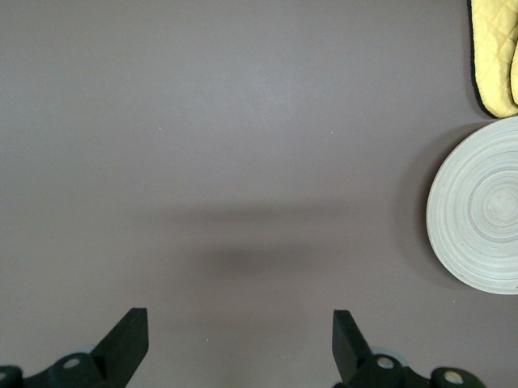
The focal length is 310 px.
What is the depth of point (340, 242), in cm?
54.9
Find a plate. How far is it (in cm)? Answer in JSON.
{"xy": [472, 209], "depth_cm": 52.6}
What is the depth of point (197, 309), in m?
0.564
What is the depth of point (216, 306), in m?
0.564
